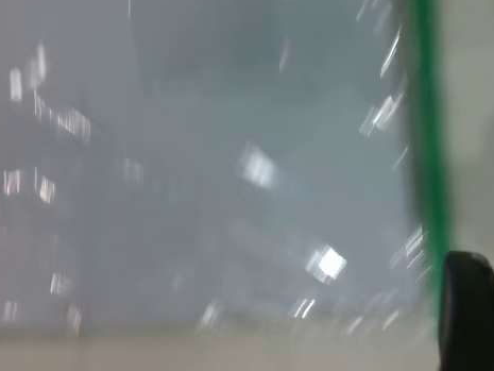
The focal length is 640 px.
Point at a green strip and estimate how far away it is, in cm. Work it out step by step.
Position in the image: (423, 47)
Endpoints: (411, 80), (437, 79)
Size in pixels = √((437 − 411)² + (80 − 79)²) = 26 px
Physical size ≈ 1.0 cm
Depth = focal length × physical size ÷ size in pixels = 640 × 1.0 ÷ 26 = 24.6 cm
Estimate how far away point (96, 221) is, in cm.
30.1
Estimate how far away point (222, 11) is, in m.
0.27
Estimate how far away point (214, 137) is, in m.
0.28
